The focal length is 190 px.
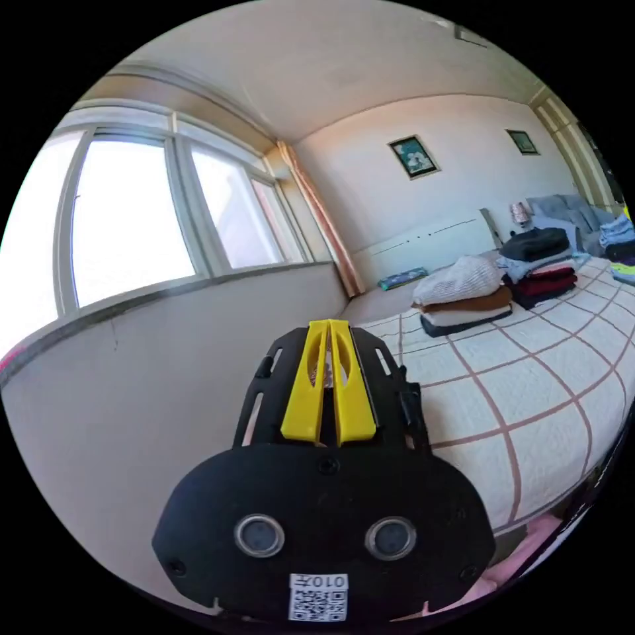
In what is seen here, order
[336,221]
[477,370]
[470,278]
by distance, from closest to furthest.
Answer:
1. [477,370]
2. [470,278]
3. [336,221]

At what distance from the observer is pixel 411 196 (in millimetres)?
2152

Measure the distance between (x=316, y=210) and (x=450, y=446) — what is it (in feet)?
9.611

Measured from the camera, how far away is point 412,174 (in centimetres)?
200.6

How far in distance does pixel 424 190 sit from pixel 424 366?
280.0cm

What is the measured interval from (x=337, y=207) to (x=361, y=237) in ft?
2.061

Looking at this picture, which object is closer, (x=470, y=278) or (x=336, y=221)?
(x=470, y=278)

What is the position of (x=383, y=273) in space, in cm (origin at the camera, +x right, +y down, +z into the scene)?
(98.5, -78.3, 270.2)

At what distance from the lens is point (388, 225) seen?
244.2 cm

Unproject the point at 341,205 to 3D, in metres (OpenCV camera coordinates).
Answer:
(0.350, -1.871, 2.566)

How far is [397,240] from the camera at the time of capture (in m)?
2.461

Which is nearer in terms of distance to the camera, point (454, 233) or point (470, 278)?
point (470, 278)

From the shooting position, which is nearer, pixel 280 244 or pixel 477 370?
pixel 477 370

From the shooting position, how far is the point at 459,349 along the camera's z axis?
578 mm

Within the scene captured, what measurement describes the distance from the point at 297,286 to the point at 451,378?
4.324 ft

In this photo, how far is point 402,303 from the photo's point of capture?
147.1cm

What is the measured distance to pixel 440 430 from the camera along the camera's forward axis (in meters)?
0.337

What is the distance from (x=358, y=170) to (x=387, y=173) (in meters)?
0.443

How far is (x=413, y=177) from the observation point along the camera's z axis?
202.0 cm

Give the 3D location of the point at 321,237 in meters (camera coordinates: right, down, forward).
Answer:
(0.026, -1.298, 2.614)

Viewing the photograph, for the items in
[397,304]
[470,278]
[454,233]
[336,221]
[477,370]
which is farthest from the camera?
[336,221]

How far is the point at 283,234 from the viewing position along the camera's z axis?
2428 millimetres

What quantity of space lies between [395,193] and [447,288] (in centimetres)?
245.9
